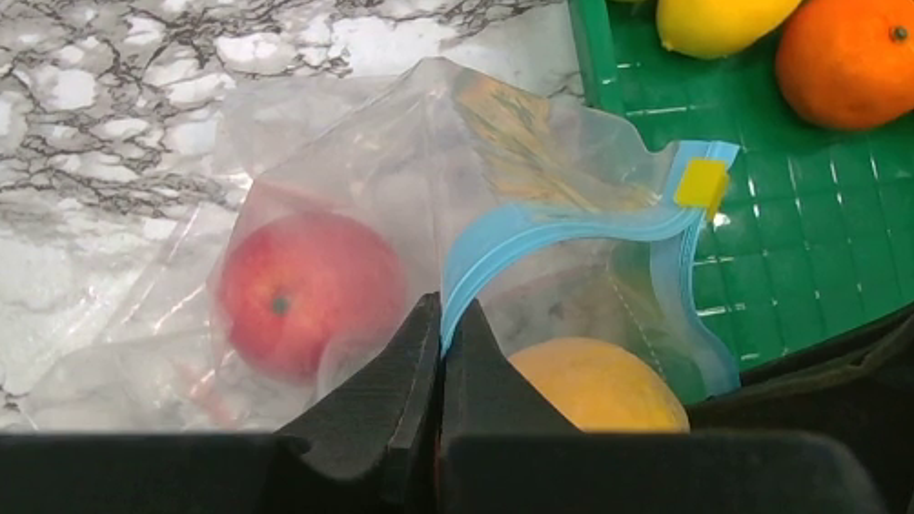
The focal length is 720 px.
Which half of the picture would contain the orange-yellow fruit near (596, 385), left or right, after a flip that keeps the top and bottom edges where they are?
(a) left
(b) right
(a)
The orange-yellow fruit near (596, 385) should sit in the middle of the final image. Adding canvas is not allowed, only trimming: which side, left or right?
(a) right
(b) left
(b)
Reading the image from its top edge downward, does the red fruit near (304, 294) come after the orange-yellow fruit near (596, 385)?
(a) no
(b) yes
(a)
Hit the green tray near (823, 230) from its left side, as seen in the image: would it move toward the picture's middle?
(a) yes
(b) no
(b)
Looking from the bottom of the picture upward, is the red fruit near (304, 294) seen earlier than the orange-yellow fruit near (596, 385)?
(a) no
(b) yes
(a)
